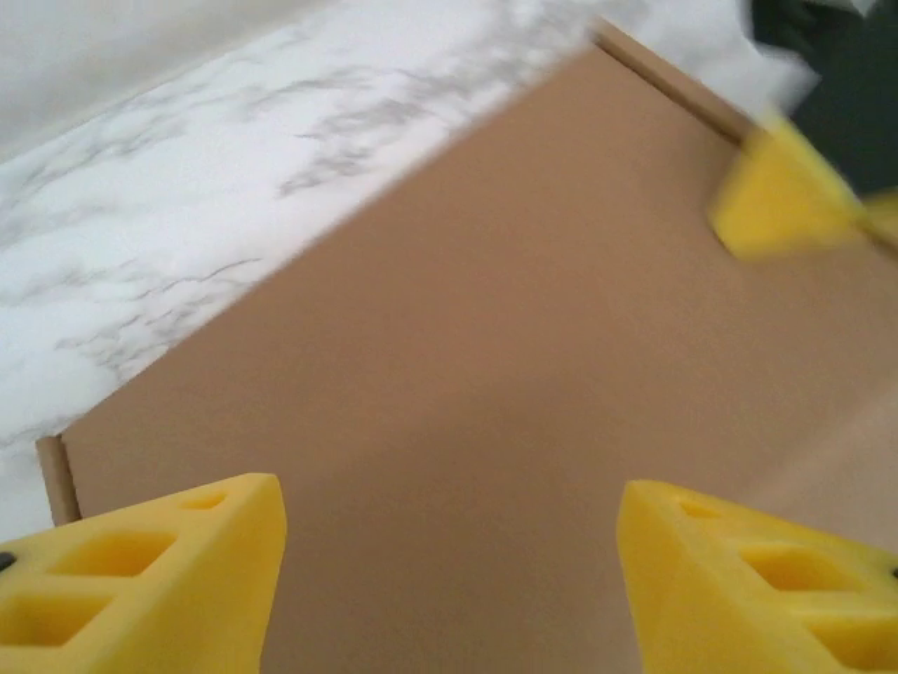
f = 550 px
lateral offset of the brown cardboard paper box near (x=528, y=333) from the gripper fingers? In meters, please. 0.024 m right to line up with the brown cardboard paper box near (x=528, y=333).
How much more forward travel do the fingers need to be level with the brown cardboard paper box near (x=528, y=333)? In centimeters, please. Close to 9.2 cm.
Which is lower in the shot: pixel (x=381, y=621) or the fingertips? In the shot, pixel (x=381, y=621) appears lower than the fingertips.
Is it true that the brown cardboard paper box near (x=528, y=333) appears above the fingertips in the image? Yes.
